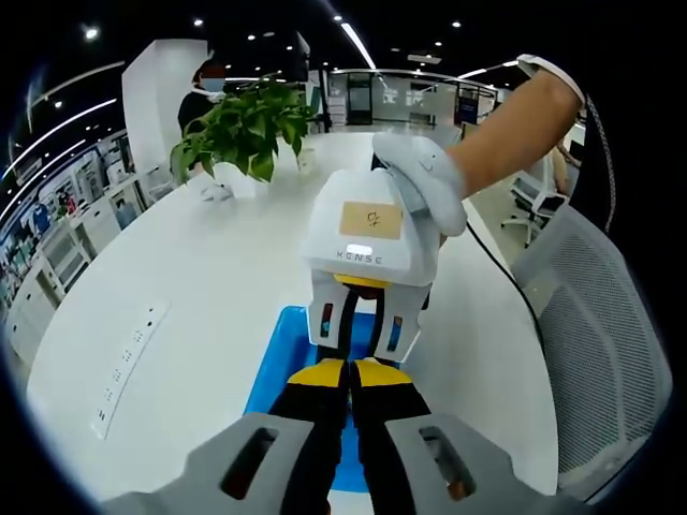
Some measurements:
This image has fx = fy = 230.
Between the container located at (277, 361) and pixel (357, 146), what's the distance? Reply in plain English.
Just about 112.5 cm.
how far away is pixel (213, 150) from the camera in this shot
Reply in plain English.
About 42.4 cm.
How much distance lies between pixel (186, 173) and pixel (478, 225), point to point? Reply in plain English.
Just about 68.3 cm.
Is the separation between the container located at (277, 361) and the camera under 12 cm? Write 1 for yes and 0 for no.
0
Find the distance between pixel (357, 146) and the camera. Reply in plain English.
Somewhere near 108.3 cm.
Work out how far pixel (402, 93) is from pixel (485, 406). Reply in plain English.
roughly 677.1 cm
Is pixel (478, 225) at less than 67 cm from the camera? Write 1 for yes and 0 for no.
1
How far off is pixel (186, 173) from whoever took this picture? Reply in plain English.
The depth is 40.7 cm.
